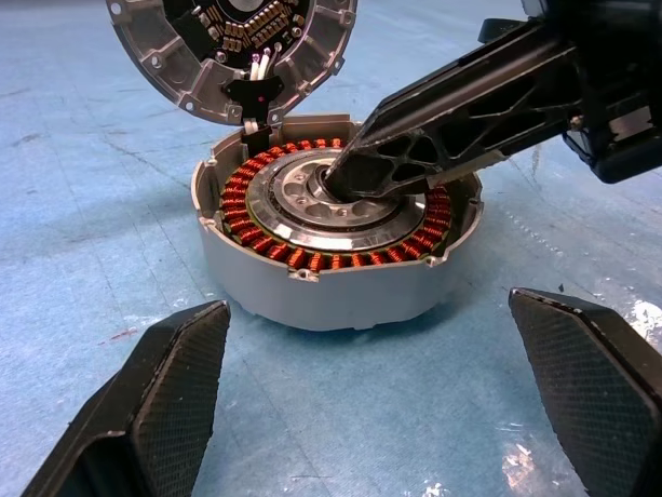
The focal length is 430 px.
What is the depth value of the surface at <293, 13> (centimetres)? About 15.5 cm.
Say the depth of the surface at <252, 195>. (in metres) About 0.140 m.
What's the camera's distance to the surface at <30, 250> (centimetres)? About 15.2 cm.
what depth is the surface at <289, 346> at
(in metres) About 0.129 m.
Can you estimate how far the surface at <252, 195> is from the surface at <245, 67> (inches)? About 2.0 in.
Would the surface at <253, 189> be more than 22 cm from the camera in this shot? No.
